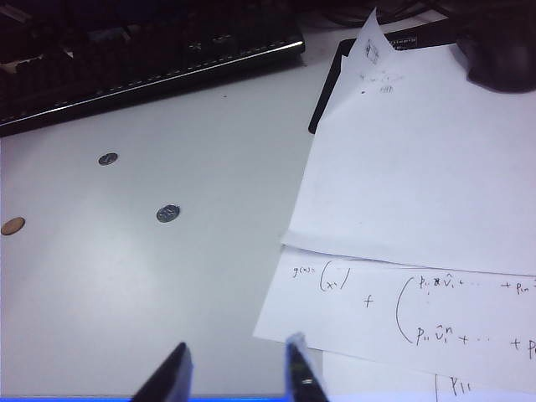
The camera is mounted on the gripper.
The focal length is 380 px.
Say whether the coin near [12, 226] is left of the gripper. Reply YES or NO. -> YES.
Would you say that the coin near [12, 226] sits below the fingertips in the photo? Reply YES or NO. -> NO.
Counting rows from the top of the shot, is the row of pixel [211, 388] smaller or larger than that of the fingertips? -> Larger.
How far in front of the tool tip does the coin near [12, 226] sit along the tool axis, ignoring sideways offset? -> Roughly 0.202 m.
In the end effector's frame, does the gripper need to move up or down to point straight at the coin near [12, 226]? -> Down.
